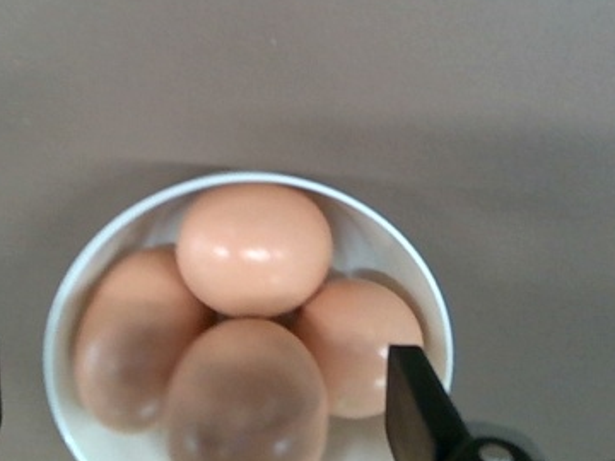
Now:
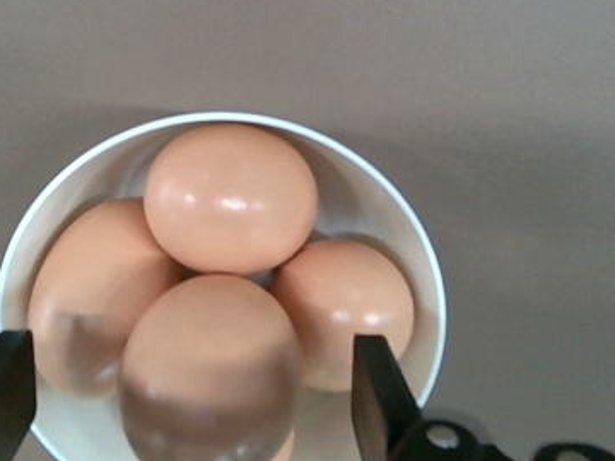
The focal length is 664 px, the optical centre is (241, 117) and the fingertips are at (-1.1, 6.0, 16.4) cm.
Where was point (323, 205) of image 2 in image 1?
[338, 247]
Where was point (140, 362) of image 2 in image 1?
[182, 402]
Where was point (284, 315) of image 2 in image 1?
[307, 353]
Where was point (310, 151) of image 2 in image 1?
[325, 202]
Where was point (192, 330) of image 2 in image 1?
[226, 371]
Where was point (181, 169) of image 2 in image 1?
[209, 226]
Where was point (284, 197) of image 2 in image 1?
[303, 246]
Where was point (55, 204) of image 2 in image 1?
[96, 257]
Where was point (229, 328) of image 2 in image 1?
[259, 369]
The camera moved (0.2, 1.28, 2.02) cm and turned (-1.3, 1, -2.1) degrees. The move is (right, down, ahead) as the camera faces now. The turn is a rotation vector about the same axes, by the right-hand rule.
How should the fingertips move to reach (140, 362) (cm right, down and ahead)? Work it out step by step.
Match in image 1: (182, 402)
Lens distortion: small
Without the rotation = (182, 402) rotated by (1.3, -1, 2.1) degrees = (161, 382)
Parallax in x = 161 − 140 = 21 px
Pixels from centre = 161 − 241 = -80 px
Depth = (focal length × move right − pixels from centre × move ahead) ÷ parallax = (664 × 0.2 − (-80) × 2.02) ÷ 21 = (132.8 − (-161.6)) ÷ 21 = 294.4 ÷ 21 = 14.0 cm
Right of the camera = (x − centre x) × depth ÷ focal length = (140 − 241) × 14.0 ÷ 664 = -2.1 cm
Down from the camera = (y − centre y) × depth ÷ focal length = (362 − 117) × 14.0 ÷ 664 = 5.2 cm
Offset = (right, down, depth) − fingertips = (-2.1, 5.2, 14.0) − (-1.1, 6.0, 16.4) = (-1.0, -0.8, -2.4) cm
Is that point where the fingertips would close? maybe
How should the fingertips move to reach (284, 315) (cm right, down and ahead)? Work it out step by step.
Match in image 1: (307, 353)
Lens distortion: small, but there's too little parallax to triangulate reliably
Depth by eye ≈ 16.2 cm
Right of the camera = (x − centre x) × depth ÷ focal length = (284 − 241) × 16.2 ÷ 664 = 1.0 cm
Down from the camera = (y − centre y) × depth ÷ focal length = (315 − 117) × 16.2 ÷ 664 = 4.8 cm
Offset = (right, down, depth) − fingertips = (1.0, 4.8, 16.2) − (-1.1, 6.0, 16.4) = (2.1, -1.2, -0.2) cm
Is that point where the fingertips would close? maybe
